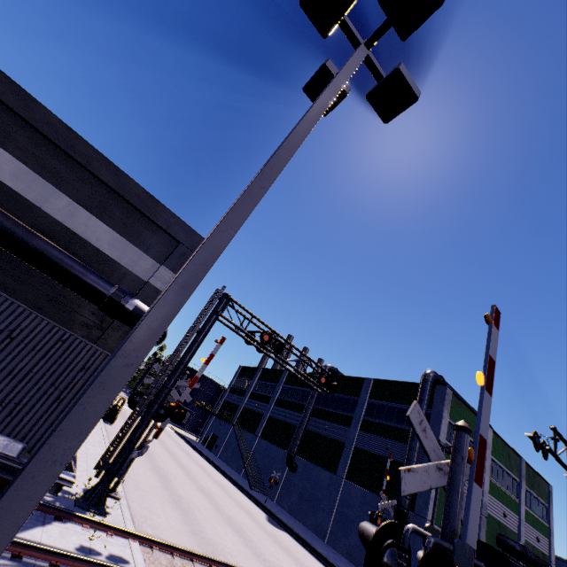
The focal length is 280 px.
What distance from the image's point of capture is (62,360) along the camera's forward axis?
698cm

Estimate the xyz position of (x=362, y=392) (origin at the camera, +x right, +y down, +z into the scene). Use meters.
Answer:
(8.65, 11.93, 30.92)

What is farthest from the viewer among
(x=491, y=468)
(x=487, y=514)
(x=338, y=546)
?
(x=491, y=468)

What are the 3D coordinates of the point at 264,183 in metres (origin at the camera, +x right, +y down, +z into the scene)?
(-0.20, -1.03, 2.92)

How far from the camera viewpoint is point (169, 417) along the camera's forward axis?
12531mm

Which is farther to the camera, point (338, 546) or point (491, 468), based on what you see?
point (491, 468)

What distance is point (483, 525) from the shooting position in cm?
2389

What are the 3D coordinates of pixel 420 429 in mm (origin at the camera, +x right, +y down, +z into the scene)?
(1659, 1766, 3436)

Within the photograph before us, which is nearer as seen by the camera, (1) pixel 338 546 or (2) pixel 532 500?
(1) pixel 338 546

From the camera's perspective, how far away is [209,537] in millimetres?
12992

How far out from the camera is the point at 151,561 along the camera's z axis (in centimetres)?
834

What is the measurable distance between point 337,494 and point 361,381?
1112 cm

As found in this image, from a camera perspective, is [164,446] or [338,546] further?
[164,446]

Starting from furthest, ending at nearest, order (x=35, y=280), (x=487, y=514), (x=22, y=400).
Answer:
(x=487, y=514), (x=35, y=280), (x=22, y=400)

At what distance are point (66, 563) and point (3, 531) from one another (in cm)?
774

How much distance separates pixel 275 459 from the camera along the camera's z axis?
34.4 m

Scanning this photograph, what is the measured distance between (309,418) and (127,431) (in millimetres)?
27017

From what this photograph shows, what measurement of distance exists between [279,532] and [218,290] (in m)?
19.1

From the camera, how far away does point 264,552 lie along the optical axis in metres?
14.9

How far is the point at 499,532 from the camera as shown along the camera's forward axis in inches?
1004

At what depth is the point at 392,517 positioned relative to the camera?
856 inches

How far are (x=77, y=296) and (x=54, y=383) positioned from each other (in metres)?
5.55

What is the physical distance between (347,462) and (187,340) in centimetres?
2350
